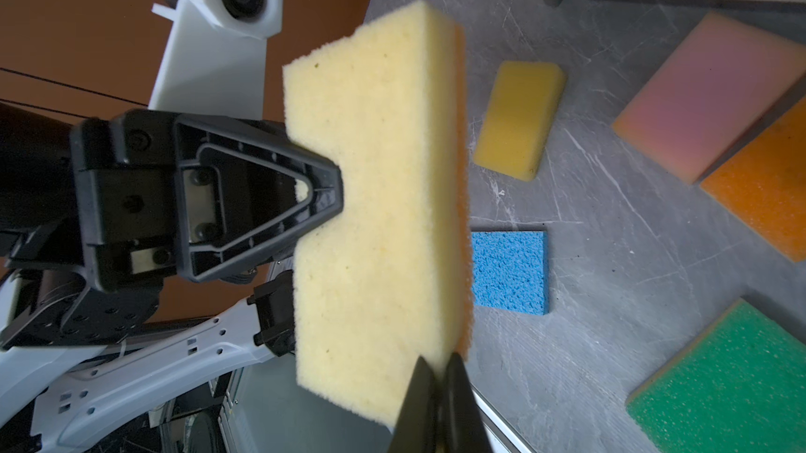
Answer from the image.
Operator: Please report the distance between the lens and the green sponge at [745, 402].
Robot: Roughly 20.6 cm
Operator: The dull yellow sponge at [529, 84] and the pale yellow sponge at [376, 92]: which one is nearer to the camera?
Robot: The pale yellow sponge
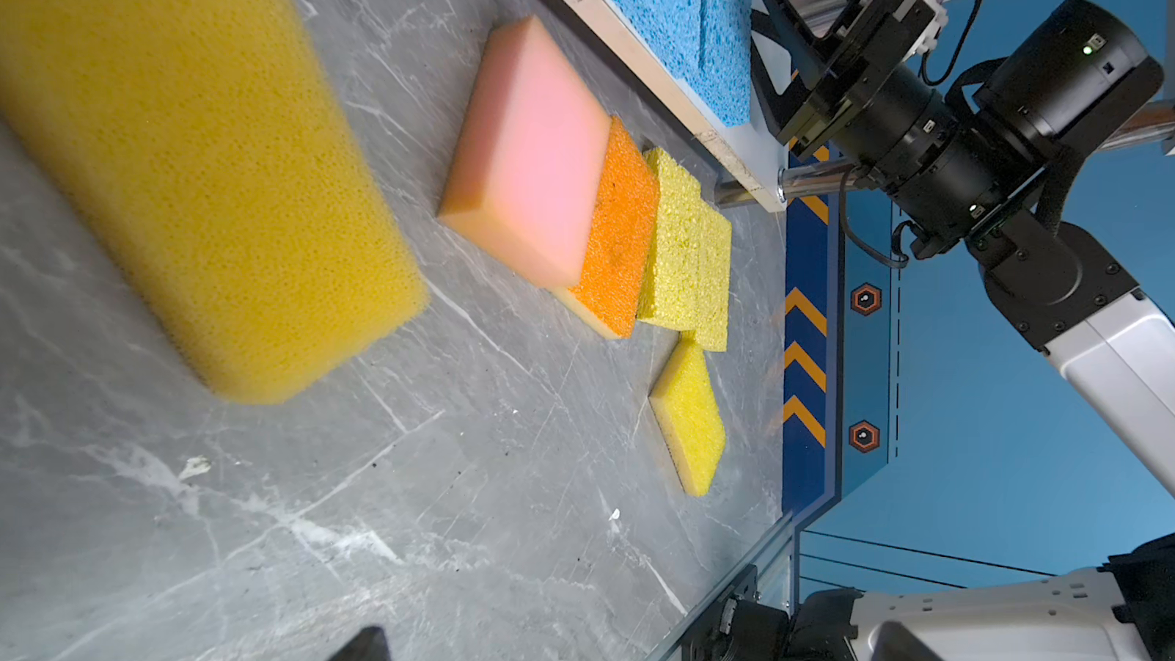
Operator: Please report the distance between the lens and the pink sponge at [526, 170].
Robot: Roughly 23.0 cm
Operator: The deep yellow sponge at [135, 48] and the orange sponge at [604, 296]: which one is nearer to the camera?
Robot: The deep yellow sponge
